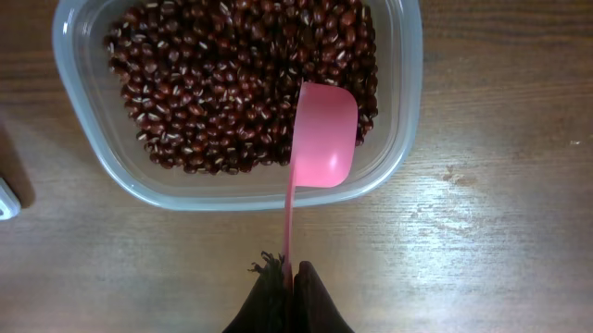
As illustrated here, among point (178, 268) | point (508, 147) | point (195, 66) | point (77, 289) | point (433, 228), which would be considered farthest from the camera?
point (77, 289)

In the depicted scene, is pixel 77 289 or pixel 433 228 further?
pixel 77 289

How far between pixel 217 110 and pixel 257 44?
41 mm

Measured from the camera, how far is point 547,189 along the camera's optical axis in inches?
8.47

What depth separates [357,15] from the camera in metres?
0.147

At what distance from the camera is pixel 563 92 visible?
187mm

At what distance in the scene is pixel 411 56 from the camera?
0.394 feet

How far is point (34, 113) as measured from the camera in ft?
0.760

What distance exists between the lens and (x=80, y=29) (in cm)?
13.3

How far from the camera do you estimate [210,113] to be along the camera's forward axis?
0.166m

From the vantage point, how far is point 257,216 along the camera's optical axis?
0.826 feet

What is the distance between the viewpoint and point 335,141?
0.414 feet

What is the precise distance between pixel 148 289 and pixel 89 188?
12.1 centimetres

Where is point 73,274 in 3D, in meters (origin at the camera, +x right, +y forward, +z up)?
(-0.227, 0.307, -0.112)

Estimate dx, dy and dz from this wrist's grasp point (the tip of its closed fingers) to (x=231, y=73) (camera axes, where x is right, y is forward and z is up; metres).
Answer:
(-0.032, 0.061, 0.083)

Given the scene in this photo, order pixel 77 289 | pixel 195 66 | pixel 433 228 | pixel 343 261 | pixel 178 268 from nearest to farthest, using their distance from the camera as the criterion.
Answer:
pixel 195 66 → pixel 433 228 → pixel 343 261 → pixel 178 268 → pixel 77 289

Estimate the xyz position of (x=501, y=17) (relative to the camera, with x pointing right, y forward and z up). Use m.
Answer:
(0.121, 0.173, 0.087)

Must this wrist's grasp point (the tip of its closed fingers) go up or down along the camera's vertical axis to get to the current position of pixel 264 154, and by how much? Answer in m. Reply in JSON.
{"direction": "up", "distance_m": 0.041}

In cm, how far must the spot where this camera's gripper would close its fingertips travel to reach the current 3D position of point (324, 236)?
16.3

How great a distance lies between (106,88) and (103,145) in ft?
0.096

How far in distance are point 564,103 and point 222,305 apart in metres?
0.326

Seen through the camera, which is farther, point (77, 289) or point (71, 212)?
point (77, 289)

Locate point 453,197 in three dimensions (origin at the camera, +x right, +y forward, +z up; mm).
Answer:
(120, 226, -24)

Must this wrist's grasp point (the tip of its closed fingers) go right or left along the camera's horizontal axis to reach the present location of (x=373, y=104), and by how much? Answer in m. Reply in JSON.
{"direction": "right", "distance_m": 0.044}

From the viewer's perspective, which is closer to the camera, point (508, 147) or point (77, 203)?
point (508, 147)

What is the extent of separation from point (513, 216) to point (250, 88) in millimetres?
217

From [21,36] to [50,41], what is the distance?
0.066 ft
